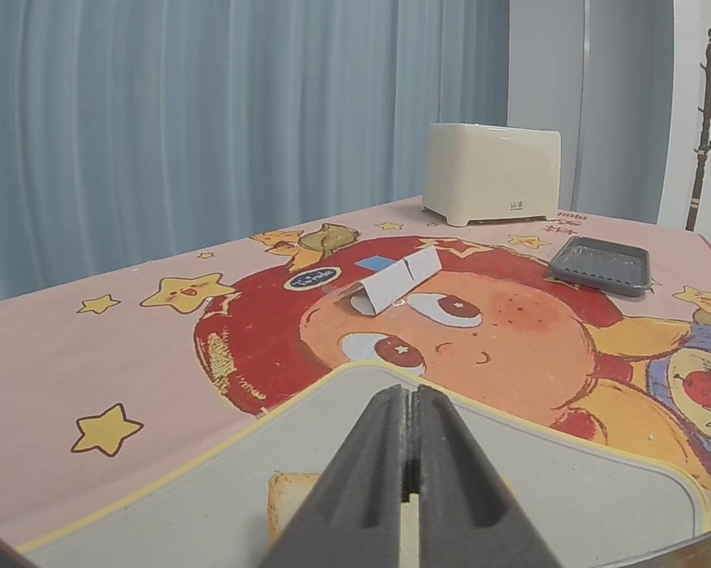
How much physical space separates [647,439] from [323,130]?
1168 millimetres

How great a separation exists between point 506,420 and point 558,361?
0.239ft

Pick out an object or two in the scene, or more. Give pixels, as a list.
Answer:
- bread [292,504]

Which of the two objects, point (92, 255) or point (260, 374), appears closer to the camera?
point (260, 374)

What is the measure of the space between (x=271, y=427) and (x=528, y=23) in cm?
306.1

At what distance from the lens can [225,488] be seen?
13.5 cm

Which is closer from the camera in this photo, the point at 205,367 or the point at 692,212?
the point at 205,367

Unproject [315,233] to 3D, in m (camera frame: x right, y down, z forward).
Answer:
(-0.055, -0.067, 0.479)

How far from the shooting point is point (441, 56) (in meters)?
1.50

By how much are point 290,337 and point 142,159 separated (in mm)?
723

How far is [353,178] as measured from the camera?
128.0cm

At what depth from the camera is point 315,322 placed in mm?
266

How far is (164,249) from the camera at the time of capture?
82.7 cm

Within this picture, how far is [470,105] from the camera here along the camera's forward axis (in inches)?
73.67

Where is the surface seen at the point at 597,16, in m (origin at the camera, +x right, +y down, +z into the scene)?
(1.730, -1.870, 1.683)

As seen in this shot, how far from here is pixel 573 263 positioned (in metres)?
0.35

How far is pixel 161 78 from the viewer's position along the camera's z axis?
671 mm

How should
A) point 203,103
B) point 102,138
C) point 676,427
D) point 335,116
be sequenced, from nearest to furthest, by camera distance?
1. point 676,427
2. point 102,138
3. point 203,103
4. point 335,116
